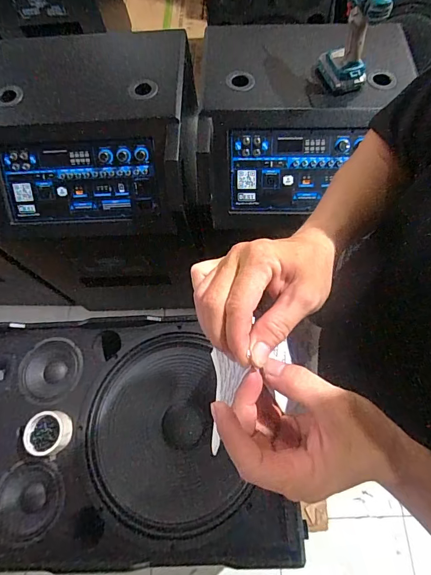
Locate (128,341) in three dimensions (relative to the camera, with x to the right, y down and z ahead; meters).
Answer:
(-0.220, 0.129, 0.975)

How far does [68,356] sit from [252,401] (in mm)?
845

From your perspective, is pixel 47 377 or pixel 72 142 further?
pixel 47 377

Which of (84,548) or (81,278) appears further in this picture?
(81,278)

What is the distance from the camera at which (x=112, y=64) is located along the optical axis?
87.3 cm

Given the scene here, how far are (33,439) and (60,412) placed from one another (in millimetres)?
71

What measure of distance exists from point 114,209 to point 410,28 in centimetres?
148.8

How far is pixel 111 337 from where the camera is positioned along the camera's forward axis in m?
0.994

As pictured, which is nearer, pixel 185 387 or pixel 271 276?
pixel 271 276

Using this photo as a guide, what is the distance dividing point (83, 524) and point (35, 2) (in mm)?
1963

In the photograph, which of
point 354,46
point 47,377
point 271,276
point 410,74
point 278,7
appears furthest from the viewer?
point 278,7

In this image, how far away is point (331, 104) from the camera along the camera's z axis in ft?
2.524

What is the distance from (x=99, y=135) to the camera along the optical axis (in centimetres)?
81.7

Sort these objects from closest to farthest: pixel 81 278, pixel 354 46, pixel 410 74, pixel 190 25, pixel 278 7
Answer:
pixel 354 46, pixel 410 74, pixel 81 278, pixel 278 7, pixel 190 25

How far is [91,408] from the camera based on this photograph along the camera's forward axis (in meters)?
0.932

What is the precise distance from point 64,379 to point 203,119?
733 millimetres

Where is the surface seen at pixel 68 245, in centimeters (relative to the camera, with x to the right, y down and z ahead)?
(-38.9, -11.9, 99.1)

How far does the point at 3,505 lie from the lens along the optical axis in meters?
0.884

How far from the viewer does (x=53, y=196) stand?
90.0cm

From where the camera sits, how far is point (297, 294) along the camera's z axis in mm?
272

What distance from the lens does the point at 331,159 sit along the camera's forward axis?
804 mm

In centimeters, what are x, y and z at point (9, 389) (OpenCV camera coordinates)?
(-51.9, 24.7, 99.6)

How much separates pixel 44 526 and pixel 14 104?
0.943 meters
